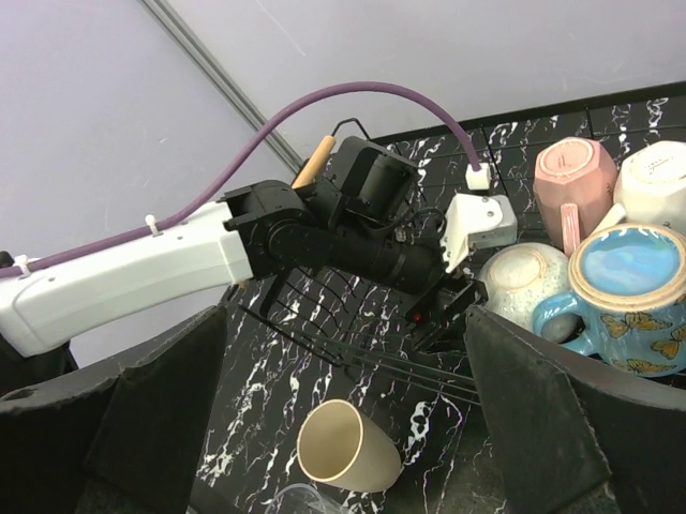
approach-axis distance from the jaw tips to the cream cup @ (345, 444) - 60 millimeters.
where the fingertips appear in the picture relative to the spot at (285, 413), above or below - Above.
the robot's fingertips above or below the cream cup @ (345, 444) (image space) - Above.
